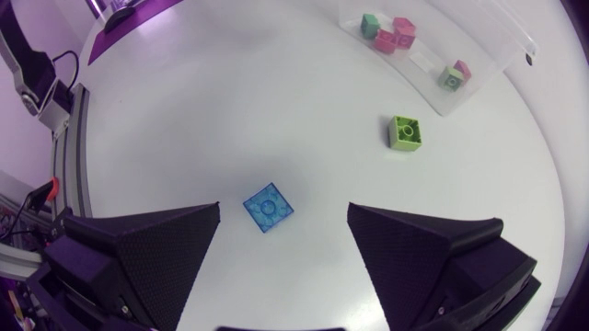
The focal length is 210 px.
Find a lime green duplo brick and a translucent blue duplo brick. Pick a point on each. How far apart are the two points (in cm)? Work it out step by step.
Lime green duplo brick: pixel (403, 132), depth ≈ 19.6 cm
Translucent blue duplo brick: pixel (269, 208), depth ≈ 17.3 cm
Gap in the image plane ≈ 15.4 cm
Depth gap = 19.6 - 17.3 = 2.3 cm
Total distance = √(gap in the image plane² + depth gap²) = √(15.4² + 2.3²) = 15.6 cm
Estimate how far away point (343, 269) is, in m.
0.17
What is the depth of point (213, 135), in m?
0.22
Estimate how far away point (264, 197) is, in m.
0.18
